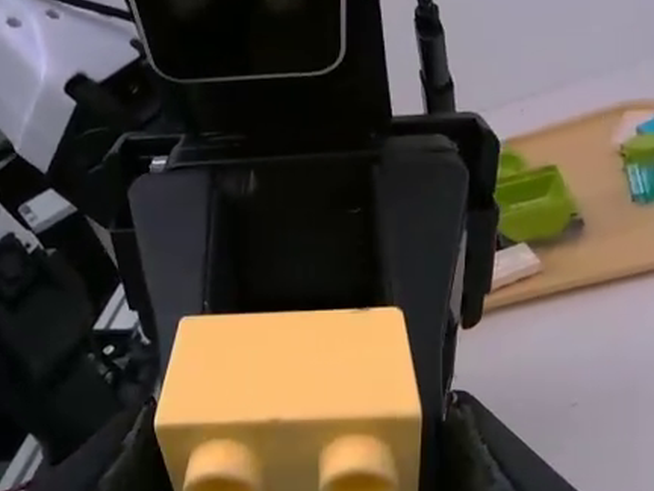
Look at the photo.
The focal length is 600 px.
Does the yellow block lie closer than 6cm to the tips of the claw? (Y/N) Y
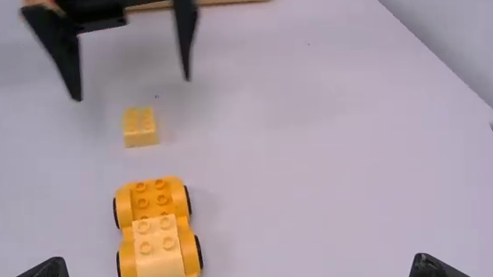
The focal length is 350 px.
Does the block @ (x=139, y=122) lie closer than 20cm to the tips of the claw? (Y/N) N
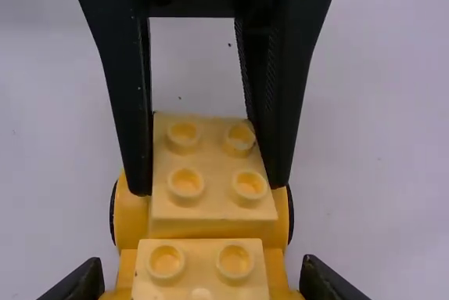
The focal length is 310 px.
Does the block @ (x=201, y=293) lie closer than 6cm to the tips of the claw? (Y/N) Y
